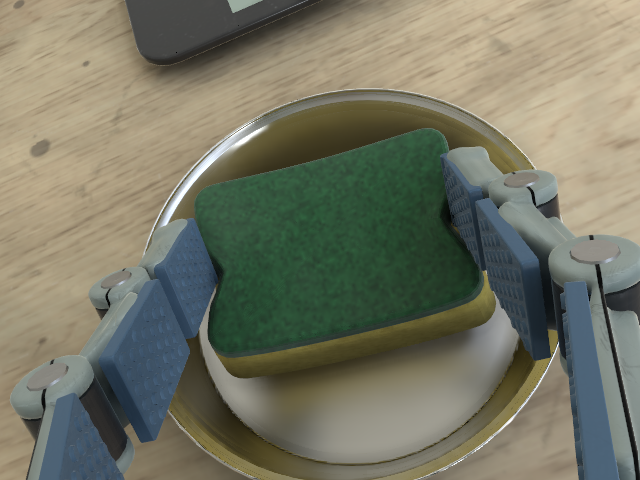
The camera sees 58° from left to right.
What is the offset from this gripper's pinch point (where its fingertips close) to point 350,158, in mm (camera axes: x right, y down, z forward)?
(10, -30, 34)

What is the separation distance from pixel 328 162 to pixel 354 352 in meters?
0.067

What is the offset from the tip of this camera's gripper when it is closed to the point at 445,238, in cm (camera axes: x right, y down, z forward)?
(3.7, -0.2, 0.6)

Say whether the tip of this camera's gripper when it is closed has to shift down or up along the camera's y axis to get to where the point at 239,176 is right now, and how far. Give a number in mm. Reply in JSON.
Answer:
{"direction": "up", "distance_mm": 28}

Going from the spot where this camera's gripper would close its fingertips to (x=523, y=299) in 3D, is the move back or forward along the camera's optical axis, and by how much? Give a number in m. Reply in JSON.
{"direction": "back", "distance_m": 0.055}

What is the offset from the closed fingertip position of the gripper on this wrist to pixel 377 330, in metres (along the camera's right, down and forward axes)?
(0.017, 0.027, 0.012)

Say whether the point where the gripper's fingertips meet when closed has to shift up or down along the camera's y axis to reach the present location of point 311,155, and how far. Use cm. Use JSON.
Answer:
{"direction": "up", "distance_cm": 3.8}

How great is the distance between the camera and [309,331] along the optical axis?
0.177m

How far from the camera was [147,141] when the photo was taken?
0.303m

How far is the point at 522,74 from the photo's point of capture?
270mm

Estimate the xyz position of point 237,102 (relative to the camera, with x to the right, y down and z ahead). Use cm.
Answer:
(-4.3, -7.1, 30.1)

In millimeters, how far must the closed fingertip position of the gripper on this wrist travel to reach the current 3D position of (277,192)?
41

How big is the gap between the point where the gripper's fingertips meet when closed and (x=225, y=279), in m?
0.037

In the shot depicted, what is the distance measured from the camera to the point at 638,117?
0.809 feet

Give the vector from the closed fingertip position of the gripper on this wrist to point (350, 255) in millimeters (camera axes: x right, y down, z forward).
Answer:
(9, 3, 16)

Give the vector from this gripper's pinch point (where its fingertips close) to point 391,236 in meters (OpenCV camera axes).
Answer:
(0.022, -0.003, 0.015)

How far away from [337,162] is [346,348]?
0.064m

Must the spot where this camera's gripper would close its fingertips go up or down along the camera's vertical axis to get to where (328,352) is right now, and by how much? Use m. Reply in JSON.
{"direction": "down", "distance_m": 0.035}

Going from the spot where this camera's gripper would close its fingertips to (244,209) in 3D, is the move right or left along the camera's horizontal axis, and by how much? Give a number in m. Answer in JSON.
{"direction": "left", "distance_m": 0.027}

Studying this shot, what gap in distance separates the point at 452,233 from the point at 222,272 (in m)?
0.074
